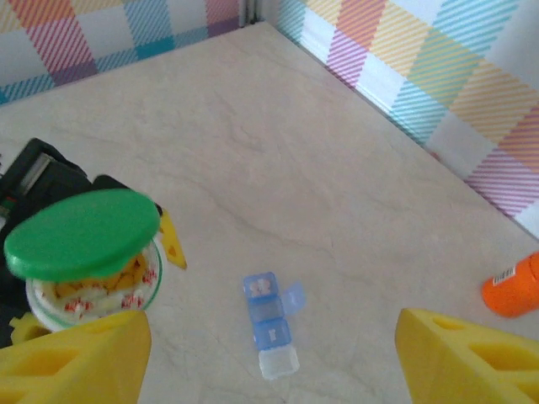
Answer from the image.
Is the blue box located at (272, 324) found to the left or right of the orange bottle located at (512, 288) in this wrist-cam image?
left

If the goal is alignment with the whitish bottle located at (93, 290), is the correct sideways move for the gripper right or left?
left

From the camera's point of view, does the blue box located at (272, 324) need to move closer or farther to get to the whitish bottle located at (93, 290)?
closer

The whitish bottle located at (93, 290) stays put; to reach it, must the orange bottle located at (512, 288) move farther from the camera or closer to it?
closer

